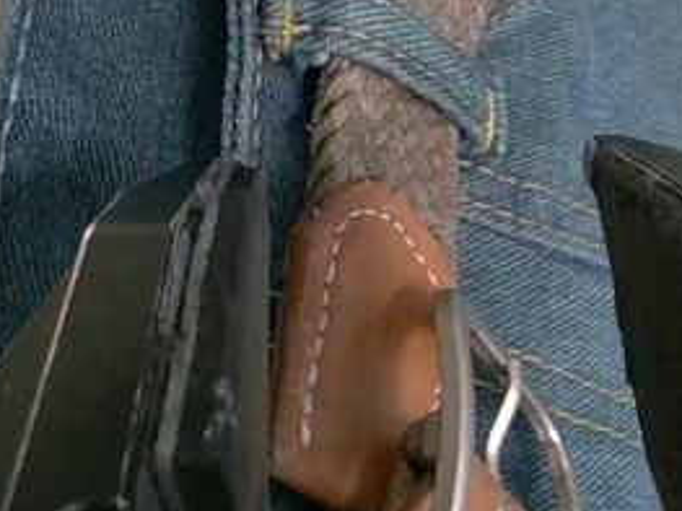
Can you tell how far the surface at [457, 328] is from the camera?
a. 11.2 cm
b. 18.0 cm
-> a
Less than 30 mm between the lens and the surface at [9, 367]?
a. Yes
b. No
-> b
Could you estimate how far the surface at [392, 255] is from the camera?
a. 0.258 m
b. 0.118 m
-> b
